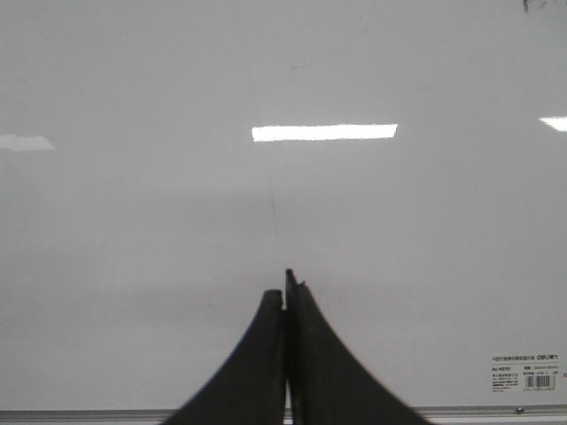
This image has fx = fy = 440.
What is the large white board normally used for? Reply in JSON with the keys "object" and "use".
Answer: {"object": "whiteboard", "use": "writing and drawing on with erasable markers"}
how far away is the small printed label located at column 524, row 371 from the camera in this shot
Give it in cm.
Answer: ~32.4 cm
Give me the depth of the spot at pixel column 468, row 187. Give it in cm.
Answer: ~31.2 cm
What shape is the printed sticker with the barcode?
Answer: Rectangular
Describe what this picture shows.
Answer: A mostly blank, glossy white board with bright reflections of lights on it, a printed sticker near its lower right corner, and a dark, pointed, blurry shape in front of it at the bottom centre.
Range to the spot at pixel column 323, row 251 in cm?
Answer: ~31.6 cm
